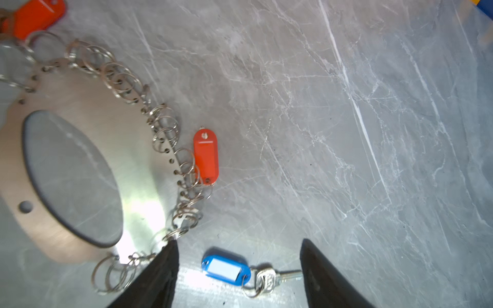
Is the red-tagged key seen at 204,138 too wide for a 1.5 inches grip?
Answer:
No
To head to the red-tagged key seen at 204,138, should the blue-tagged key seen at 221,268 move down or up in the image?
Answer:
up
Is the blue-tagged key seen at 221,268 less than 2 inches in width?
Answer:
Yes
